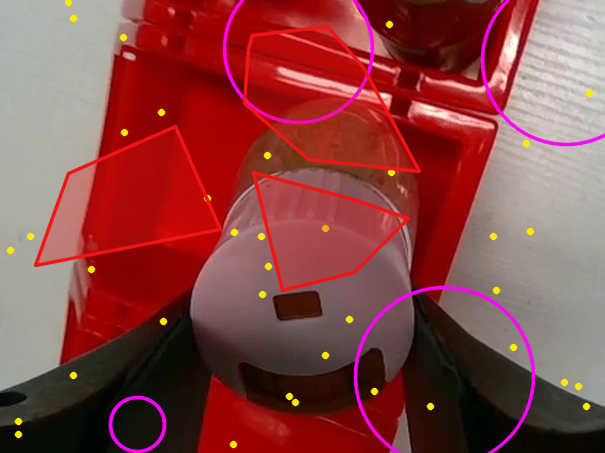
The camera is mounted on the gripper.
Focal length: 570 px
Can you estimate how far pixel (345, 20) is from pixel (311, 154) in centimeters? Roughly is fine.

I get 17 cm.

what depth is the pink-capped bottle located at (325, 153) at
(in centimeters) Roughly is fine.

Its depth is about 14 cm.

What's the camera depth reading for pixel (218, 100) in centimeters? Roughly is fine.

Approximately 30 cm.

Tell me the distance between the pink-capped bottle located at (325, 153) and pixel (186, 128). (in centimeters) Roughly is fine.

Roughly 19 cm.

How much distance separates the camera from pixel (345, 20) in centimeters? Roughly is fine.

Maybe 28 cm.

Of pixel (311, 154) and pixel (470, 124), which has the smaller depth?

Pixel (311, 154) is closest.

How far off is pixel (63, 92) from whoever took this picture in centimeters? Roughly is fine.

The depth is 32 cm.

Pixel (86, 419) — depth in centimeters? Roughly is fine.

Its depth is about 7 cm.

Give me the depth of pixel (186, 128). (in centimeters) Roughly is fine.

Somewhere near 31 cm.

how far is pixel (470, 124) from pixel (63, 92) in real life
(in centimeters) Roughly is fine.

I'd say 23 cm.

